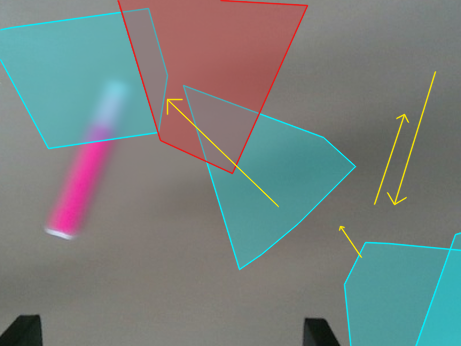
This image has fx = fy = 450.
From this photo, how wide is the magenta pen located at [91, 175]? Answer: 2.4 centimeters.
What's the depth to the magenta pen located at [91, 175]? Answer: 34.4 centimeters.
